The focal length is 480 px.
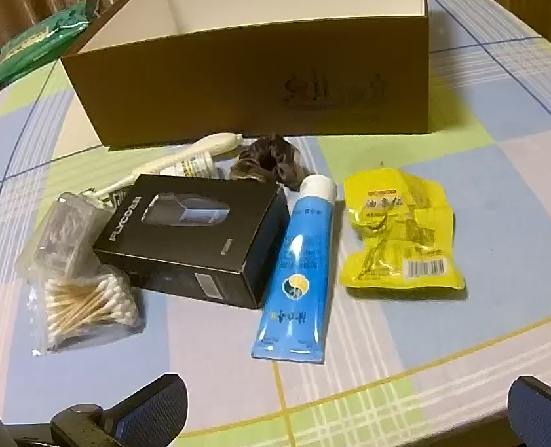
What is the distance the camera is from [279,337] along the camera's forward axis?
30.7 centimetres

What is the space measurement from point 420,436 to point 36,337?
0.982 ft

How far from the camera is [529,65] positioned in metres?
0.467

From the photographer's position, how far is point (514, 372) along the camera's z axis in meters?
0.258

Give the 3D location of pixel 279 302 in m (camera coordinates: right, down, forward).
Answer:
(0.002, 0.052, 0.320)

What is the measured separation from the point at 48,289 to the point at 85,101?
211mm

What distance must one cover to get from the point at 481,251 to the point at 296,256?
129 millimetres

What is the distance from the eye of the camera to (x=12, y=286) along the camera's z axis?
1.335 feet

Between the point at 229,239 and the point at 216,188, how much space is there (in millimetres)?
53

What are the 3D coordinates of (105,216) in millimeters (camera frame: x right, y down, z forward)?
(-129, -7, 357)

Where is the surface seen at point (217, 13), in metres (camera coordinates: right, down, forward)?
(-0.085, -0.285, 0.622)

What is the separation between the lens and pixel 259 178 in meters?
0.368

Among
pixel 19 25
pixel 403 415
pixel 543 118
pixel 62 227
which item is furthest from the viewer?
pixel 19 25

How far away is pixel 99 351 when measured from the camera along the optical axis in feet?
1.101

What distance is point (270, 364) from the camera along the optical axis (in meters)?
0.300

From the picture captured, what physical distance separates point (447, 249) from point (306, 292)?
0.102 m

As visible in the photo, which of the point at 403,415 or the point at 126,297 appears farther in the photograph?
the point at 126,297

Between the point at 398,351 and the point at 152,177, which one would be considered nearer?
the point at 398,351

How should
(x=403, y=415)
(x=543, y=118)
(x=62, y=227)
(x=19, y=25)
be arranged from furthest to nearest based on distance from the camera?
(x=19, y=25)
(x=543, y=118)
(x=62, y=227)
(x=403, y=415)

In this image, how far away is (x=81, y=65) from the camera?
43.3 centimetres

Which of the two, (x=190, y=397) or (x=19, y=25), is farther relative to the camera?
(x=19, y=25)

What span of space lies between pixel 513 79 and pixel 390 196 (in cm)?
23.6

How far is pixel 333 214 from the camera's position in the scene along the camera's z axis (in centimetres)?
35.5
